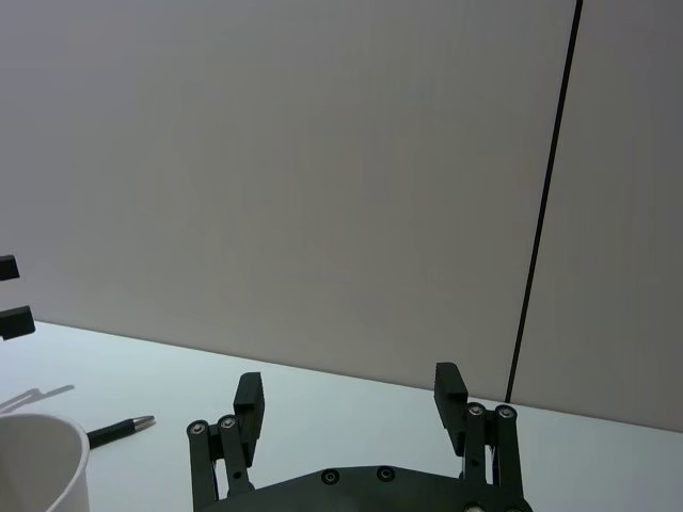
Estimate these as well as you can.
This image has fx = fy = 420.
distance from camera to the spot at column 272, row 357 (cm): 46.0
viewer distance to the spot at column 486, row 165 (cm): 33.6
point-to-point distance the spot at column 36, row 146–the spot at column 297, row 31 (cm): 32.0
the spot at column 291, row 228 z distance from camera (cm): 40.2
distance between the spot at column 347, row 197 and the spot at column 486, row 165 (cm): 11.9
